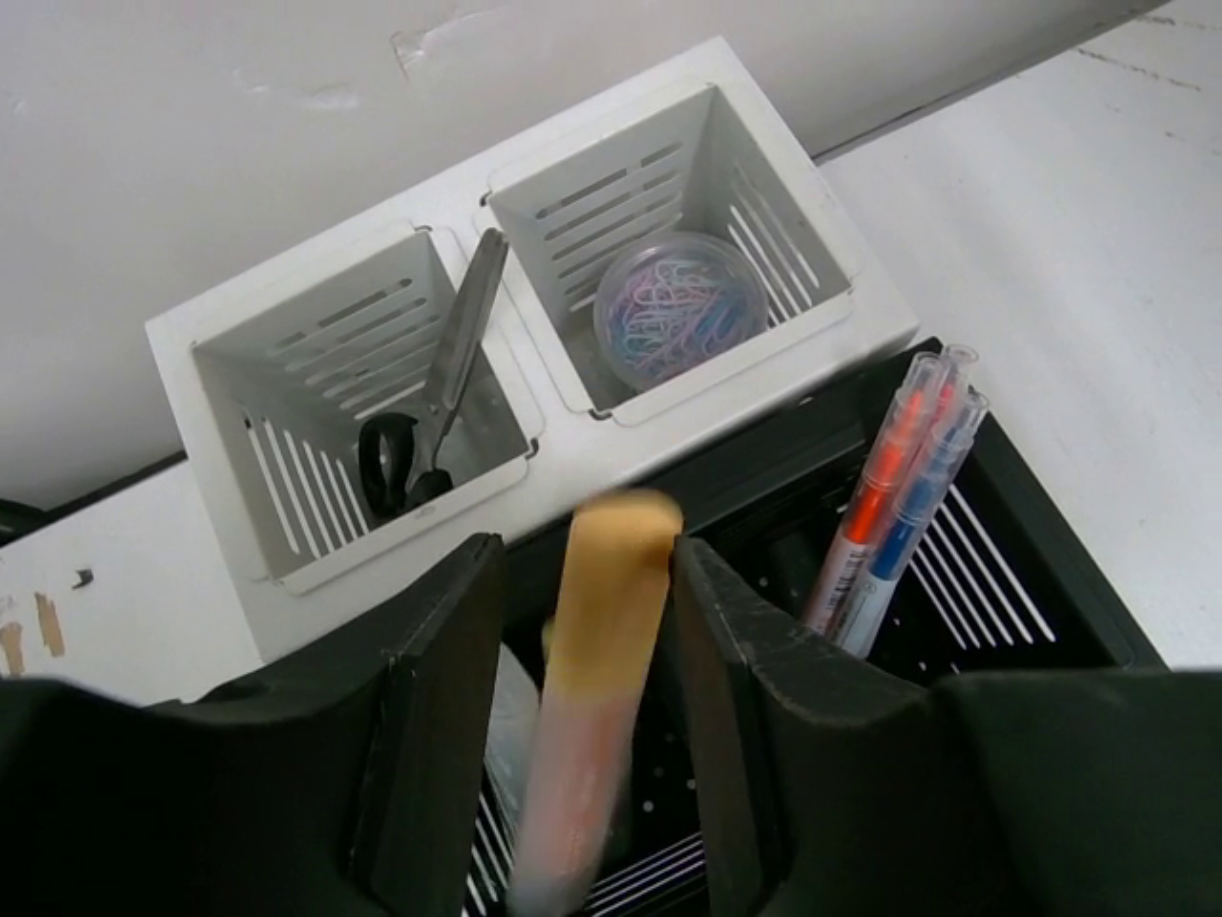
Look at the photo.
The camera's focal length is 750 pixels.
Query: Work out how long the white organiser located at 316,342 is. (in cm)
Result: The real-world length of the white organiser located at 316,342 comes to approximately 18.4 centimeters.
Query: What is the direct line distance between the white organiser located at 316,342 and the blue pen located at 948,444, in cm?
Result: The white organiser located at 316,342 and the blue pen located at 948,444 sit about 18.4 centimeters from each other.
